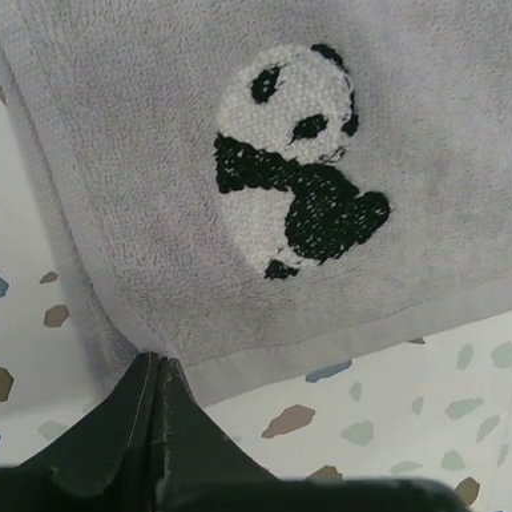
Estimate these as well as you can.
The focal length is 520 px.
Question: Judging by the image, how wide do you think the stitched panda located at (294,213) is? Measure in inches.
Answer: 1.6

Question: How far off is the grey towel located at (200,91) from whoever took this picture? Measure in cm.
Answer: 13.3

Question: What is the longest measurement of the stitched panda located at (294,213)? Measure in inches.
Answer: 2.5

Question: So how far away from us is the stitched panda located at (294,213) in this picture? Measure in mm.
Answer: 152

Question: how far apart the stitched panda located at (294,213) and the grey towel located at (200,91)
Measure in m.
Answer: 0.044

